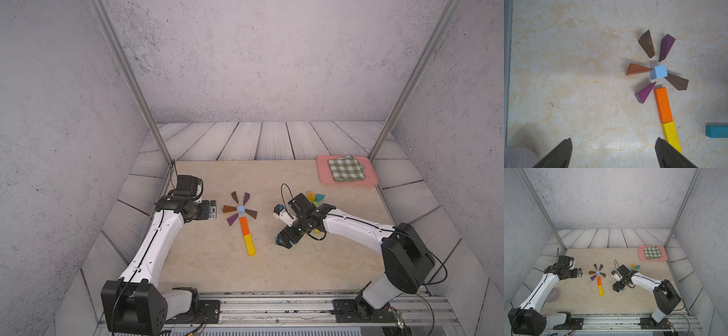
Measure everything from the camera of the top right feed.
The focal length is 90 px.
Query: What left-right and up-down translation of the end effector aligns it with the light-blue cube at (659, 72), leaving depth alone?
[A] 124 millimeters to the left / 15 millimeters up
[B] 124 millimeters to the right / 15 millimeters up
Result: [B]
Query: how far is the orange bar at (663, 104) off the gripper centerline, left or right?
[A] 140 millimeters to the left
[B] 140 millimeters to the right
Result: [B]
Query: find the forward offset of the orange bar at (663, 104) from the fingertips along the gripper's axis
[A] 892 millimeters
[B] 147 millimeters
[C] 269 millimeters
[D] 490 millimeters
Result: [B]
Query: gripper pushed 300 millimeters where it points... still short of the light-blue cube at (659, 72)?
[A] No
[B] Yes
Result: [A]
